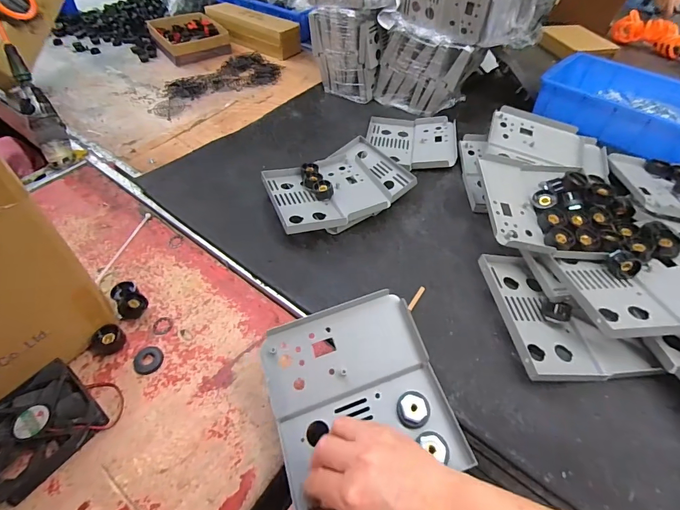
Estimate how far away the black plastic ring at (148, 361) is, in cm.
44.9
